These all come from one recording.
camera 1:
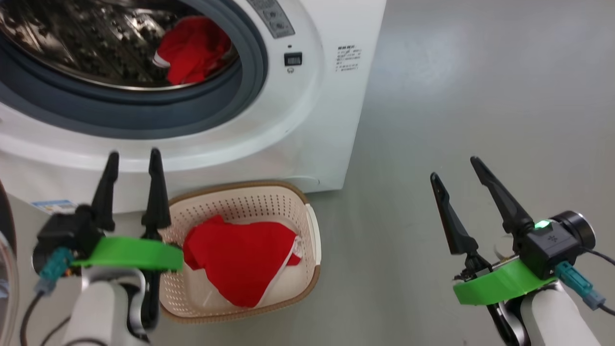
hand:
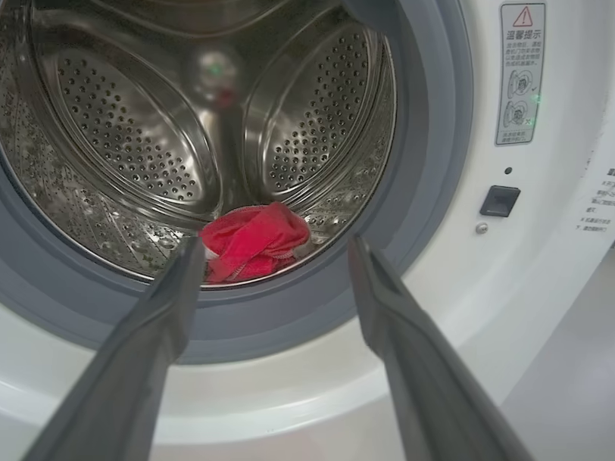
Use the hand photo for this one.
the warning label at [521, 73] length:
8.1 centimeters
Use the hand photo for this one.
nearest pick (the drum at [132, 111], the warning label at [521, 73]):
the warning label
